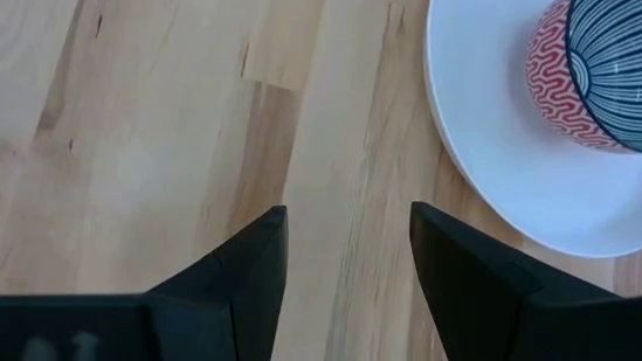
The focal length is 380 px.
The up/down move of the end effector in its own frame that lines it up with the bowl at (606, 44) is thirty-eight millimetres up.
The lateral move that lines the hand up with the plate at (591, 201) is one hundred ninety-eight millimetres right.
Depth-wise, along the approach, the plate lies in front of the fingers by one hundred fifty-seven millimetres.
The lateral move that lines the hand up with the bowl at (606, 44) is two hundred five millimetres right.
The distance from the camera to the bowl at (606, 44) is two hundred seventy-five millimetres.
